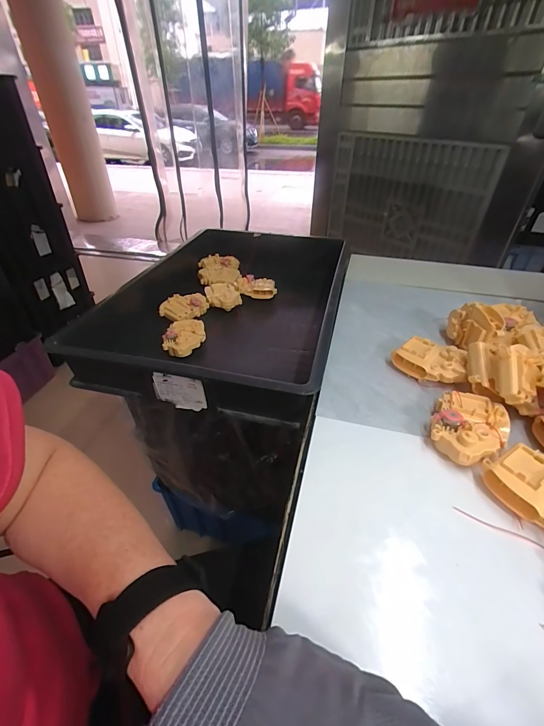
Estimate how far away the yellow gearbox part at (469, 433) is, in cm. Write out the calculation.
Edge pixels: (428, 428), (510, 428)
True span ≈ 9.2 cm
Span in the image = 510 − 428 = 82 px
Focal length ≈ 330 px
Distance from the camera = focal length × true span ÷ span in the image = 330 × 9.2 ÷ 82 = 37.0 cm
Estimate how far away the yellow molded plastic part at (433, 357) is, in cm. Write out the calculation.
Edge pixels: (391, 352), (467, 372)
True span ≈ 10.8 cm
Span in the image = √((467 − 391)² + (372 − 352)²) = 79 px
Distance from the camera = focal length × true span ÷ span in the image = 330 × 10.8 ÷ 79 = 45.1 cm
